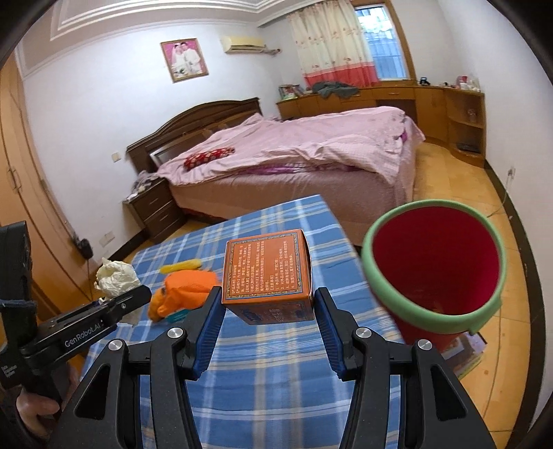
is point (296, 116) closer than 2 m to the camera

No

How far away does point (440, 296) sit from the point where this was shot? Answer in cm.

About 35.7 cm

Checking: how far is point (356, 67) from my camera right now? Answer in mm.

About 2252 mm

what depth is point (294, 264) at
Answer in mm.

About 110 mm

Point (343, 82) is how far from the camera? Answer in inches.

About 100.3 in

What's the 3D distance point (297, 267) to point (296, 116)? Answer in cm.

About 367.9 cm

